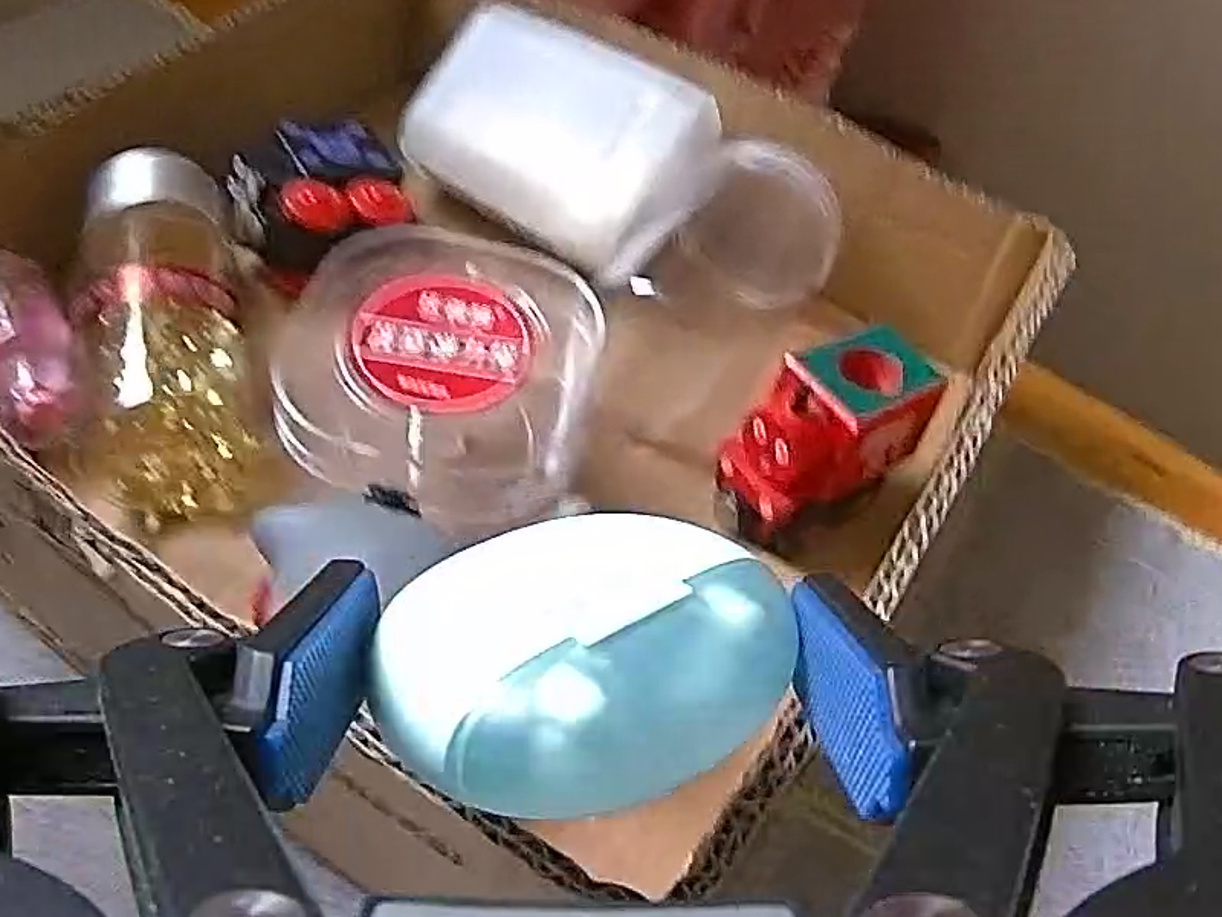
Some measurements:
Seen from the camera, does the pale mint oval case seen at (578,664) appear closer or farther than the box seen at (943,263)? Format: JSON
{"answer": "closer"}

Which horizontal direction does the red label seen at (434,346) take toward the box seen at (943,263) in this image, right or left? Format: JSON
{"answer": "right"}

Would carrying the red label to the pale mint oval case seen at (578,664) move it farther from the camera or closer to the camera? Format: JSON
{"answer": "closer"}

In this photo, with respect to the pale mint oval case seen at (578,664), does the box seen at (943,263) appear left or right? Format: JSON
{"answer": "right"}

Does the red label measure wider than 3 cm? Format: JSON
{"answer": true}

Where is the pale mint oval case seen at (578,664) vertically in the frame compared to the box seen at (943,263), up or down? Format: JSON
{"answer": "down"}

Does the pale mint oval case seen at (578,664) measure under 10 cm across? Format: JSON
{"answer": true}

